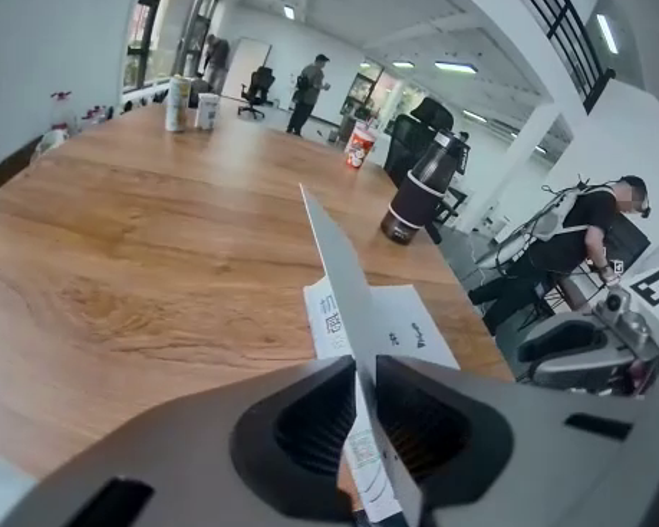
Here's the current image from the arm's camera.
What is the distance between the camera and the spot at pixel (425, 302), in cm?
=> 36.4 centimetres
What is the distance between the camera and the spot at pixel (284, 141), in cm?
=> 70.6 centimetres
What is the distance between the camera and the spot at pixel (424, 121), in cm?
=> 127.3 centimetres
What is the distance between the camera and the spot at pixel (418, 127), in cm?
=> 125.2 centimetres
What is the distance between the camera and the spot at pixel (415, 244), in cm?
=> 50.2 centimetres
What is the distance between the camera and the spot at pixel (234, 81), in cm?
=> 470.3 centimetres
